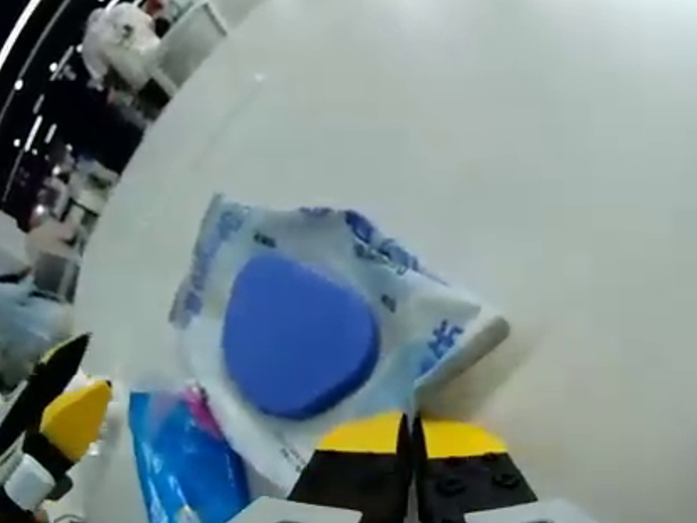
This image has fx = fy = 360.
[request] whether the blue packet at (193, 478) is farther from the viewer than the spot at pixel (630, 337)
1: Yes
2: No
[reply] 1
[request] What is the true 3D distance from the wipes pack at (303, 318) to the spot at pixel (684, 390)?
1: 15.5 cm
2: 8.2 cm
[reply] 1
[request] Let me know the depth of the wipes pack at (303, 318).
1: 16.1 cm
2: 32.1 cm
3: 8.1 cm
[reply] 1
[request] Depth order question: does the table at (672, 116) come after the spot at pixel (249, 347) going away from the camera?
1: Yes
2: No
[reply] 2
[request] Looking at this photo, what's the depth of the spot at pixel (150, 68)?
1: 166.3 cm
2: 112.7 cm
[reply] 2
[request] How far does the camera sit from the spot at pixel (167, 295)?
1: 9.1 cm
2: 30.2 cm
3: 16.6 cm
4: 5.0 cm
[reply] 2
